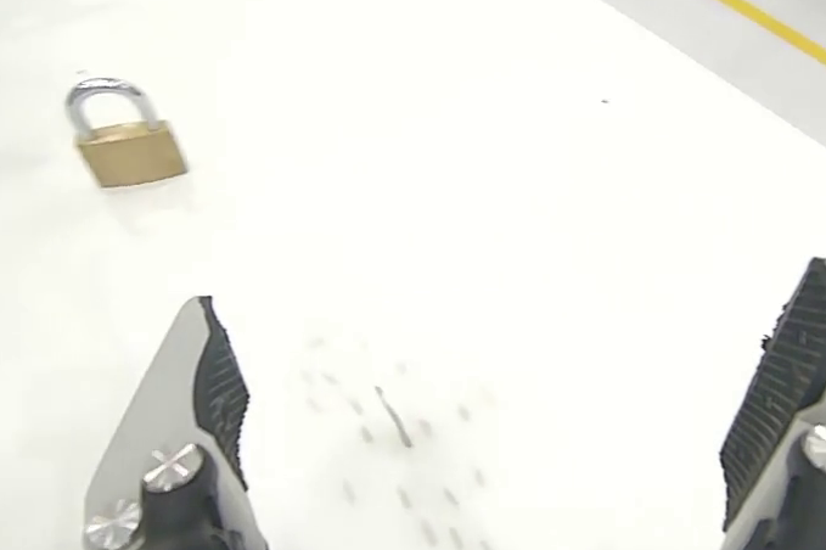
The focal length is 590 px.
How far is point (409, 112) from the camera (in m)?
0.354
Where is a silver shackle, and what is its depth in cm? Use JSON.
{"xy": [127, 90], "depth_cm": 29.6}
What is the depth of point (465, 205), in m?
0.314
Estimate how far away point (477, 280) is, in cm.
28.5
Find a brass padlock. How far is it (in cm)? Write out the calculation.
Position in the image: (122, 152)
Endpoints: (80, 150), (155, 116)
Size in pixels = √((155 − 80)² + (150 − 116)²) = 82 px
Real size ≈ 4.1 cm
Depth = focal length × real size ÷ size in pixels = 590 × 4.1 ÷ 82 = 29.5 cm
